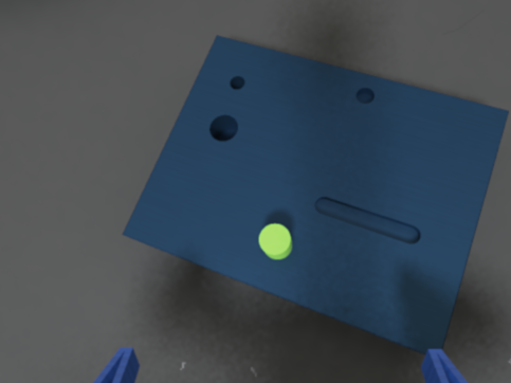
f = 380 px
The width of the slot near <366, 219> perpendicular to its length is 0.7cm.
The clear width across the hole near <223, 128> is 1.3cm.
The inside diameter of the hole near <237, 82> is 0.7cm.
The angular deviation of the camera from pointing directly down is 20°.
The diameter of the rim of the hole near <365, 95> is 0.8cm.
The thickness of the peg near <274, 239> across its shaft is 1.1cm.
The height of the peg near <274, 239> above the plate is 1.2cm.
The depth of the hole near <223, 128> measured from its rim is 1.4cm.
